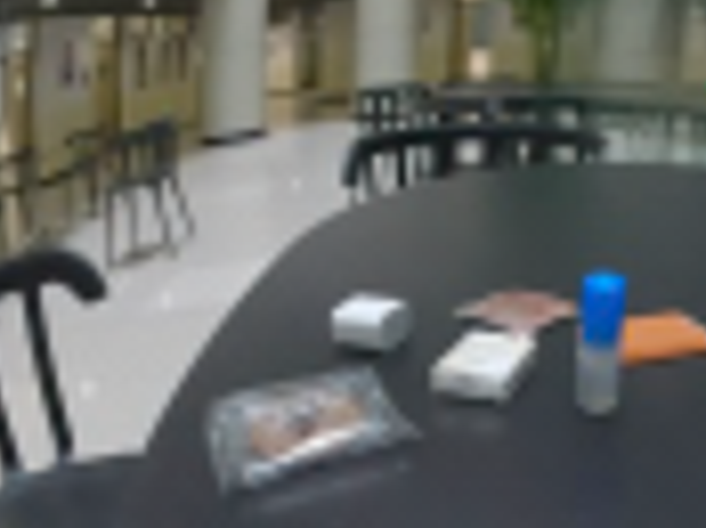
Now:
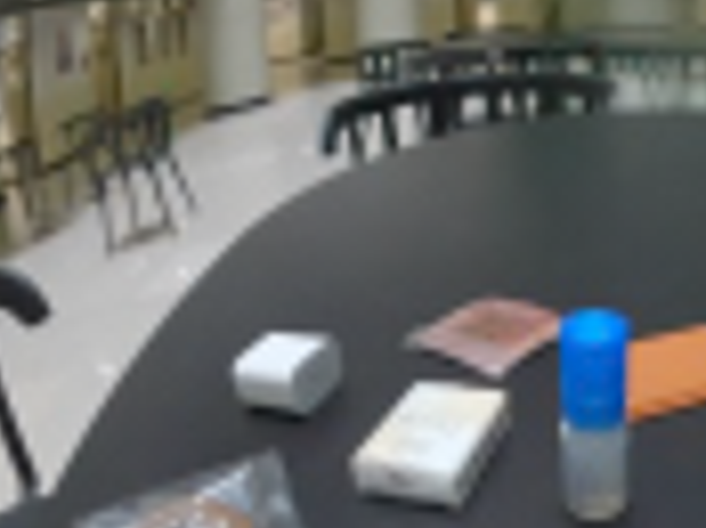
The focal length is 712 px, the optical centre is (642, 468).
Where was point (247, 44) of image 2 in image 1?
[247, 75]
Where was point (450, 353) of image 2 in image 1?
[490, 320]
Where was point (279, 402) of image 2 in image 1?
[366, 341]
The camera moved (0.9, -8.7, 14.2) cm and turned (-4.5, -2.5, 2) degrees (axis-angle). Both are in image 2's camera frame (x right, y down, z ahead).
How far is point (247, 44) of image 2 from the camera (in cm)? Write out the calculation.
Match in image 1: (247, 75)
Lens distortion: too large to triangulate
Depth ≈ 542.6 cm
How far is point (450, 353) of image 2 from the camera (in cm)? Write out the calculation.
Match in image 1: (490, 320)
Lens distortion: small
With the camera's turn undone = (490, 320) rotated by (4.5, 2.5, -2) degrees = (514, 267)
Parallax in y = 267 - 353 = -86 px
Pixels from centre = 267 - 468 = -201 px
Depth = (focal length × move down - pixels from centre × move ahead) / parallax = (712 × (-8.7) - (-201) × 14.2) / (-86) = (-6194.4 - (-2854.2)) / (-86) = -3340.2 / (-86) = 38.8 cm
